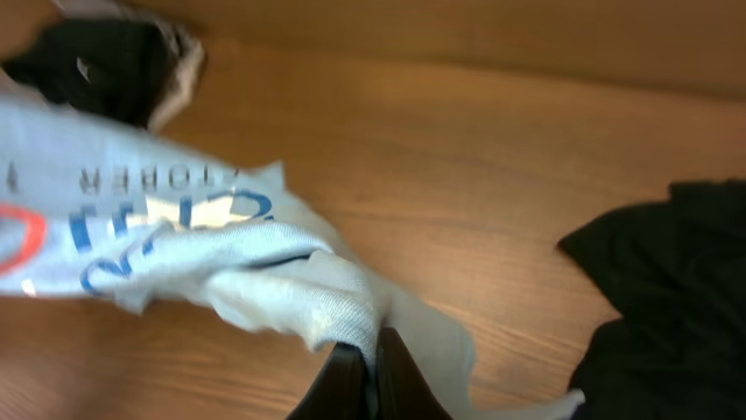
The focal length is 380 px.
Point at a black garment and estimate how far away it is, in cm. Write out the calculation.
Pixel: (97, 63)
Edge pixels: (34, 44), (165, 80)
Apparent size = sqrt((165 - 34)^2 + (80 - 44)^2) = 136 px
Real size: about 23.2 cm
Distance = focal length * real size / apparent size = 380 * 23.2 / 136 = 64.8 cm
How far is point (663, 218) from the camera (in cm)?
47.0
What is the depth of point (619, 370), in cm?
41.7
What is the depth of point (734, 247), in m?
0.432
